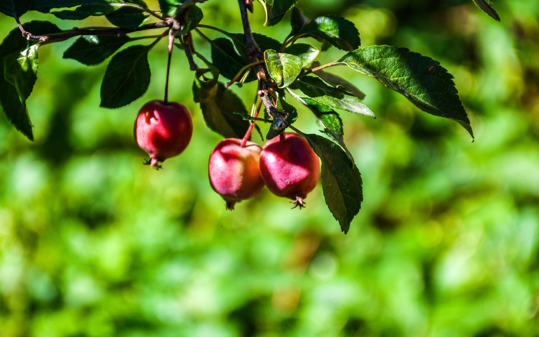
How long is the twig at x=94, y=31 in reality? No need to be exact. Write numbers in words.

six centimetres

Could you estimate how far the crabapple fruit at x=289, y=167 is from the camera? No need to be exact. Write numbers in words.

thirty-three centimetres

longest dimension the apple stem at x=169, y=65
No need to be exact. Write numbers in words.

three centimetres

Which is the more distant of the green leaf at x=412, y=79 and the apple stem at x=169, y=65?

the apple stem

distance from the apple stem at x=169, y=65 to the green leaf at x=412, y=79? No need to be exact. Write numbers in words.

twelve centimetres

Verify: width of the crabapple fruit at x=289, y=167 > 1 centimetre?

yes

